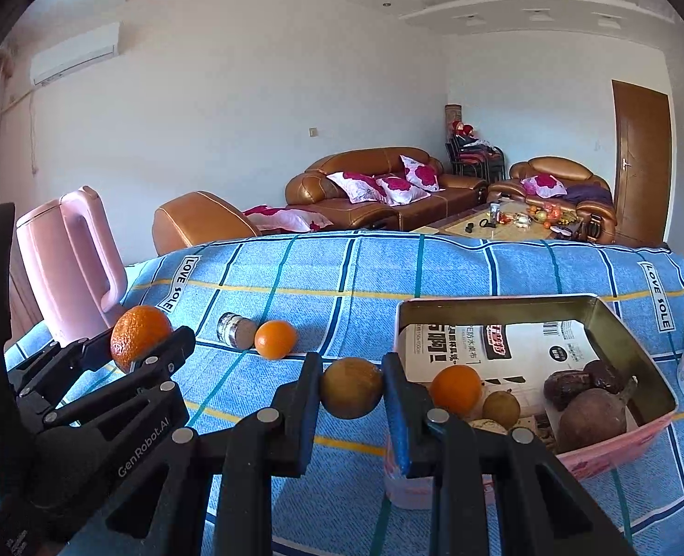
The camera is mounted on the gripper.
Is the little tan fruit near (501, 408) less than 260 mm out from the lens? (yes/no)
yes
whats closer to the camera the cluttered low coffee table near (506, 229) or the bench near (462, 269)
bench
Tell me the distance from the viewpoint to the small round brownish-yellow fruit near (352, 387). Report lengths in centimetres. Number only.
10.1
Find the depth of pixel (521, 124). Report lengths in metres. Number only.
2.972
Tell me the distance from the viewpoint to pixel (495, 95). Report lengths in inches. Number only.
120.4
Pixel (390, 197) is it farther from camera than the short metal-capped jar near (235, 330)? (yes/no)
yes
